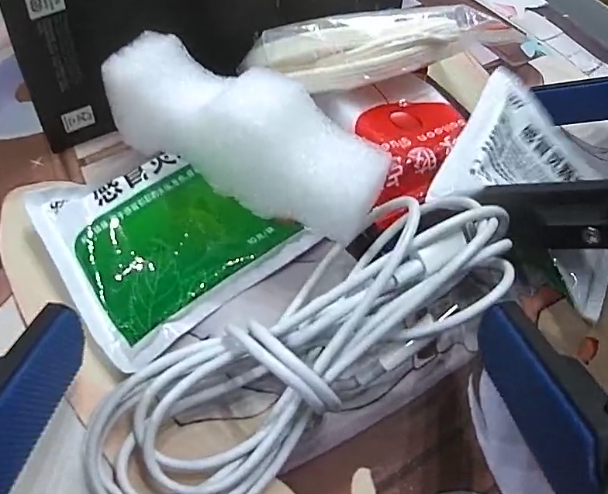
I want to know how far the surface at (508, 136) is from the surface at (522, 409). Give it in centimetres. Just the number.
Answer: 9.9
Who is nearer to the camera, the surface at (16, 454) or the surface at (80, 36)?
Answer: surface at (16, 454)
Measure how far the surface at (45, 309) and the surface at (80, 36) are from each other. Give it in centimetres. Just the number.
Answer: 9.9
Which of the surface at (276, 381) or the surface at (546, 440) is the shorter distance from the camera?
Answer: surface at (546, 440)
